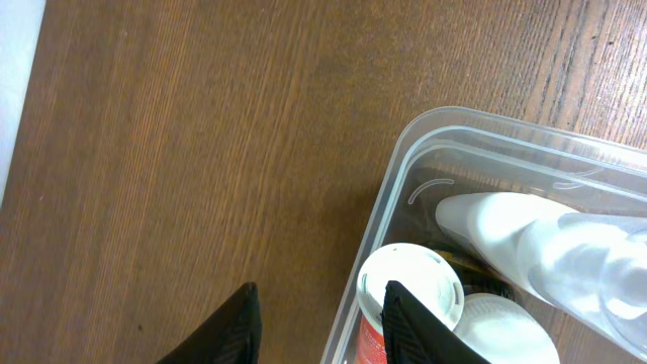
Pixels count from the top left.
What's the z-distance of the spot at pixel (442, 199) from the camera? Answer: 210 mm
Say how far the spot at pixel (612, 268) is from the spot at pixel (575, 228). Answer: 13 mm
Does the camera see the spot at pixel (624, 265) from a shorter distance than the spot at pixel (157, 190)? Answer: yes
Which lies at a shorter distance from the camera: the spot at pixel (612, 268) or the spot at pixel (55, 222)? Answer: the spot at pixel (612, 268)
